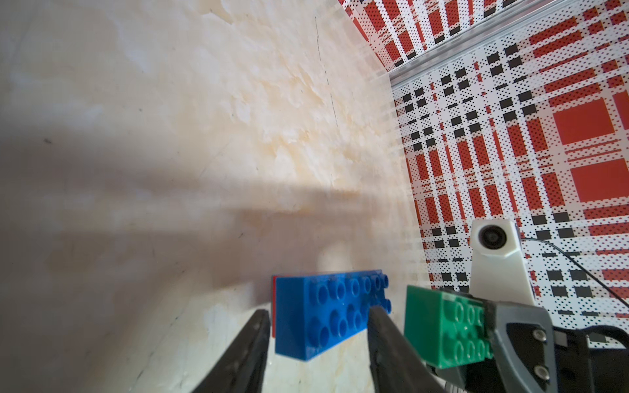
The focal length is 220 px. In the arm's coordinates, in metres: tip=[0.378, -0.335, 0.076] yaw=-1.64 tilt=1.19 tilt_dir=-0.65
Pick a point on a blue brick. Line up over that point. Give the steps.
Blue brick: pixel (324, 303)
Going straight down, the gripper lands at: (307, 318)
Offset right in the picture ~ 0.010 m
Offset up in the picture ~ 0.005 m
Picture right, in the arm's axes = (cos(yaw), sin(yaw)) = (cos(-1.64), sin(-1.64)) = (-0.069, -0.998)
Picture up, in the arm's axes = (-sin(yaw), cos(yaw)) = (0.998, -0.069)
Move = offset right * picture right + offset up * picture up = 0.010 * (-0.069, -0.998) + 0.005 * (0.998, -0.069) = (0.004, -0.010) m
Goal = tip + move = (0.378, -0.335) + (0.004, -0.010) = (0.382, -0.345) m
Length of the move = sqrt(0.004**2 + (-0.010)**2) = 0.011 m
Lined up before moving (within 0.02 m)? 0.011 < 0.02, so yes
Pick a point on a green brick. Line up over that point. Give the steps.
Green brick: pixel (444, 324)
Going straight down, the gripper lands at: (307, 318)
Offset right in the picture ~ 0.054 m
Offset up in the picture ~ -0.004 m
Picture right, in the arm's axes = (cos(yaw), sin(yaw)) = (cos(-1.64), sin(-1.64)) = (-0.069, -0.998)
Picture up, in the arm's axes = (-sin(yaw), cos(yaw)) = (0.998, -0.069)
Move = offset right * picture right + offset up * picture up = 0.054 * (-0.069, -0.998) + (-0.004) * (0.998, -0.069) = (-0.008, -0.054) m
Goal = tip + move = (0.378, -0.335) + (-0.008, -0.054) = (0.370, -0.389) m
Length of the move = sqrt((-0.008)**2 + (-0.054)**2) = 0.055 m
Lined up before moving (within 0.02 m)? 0.055 >= 0.02, so no
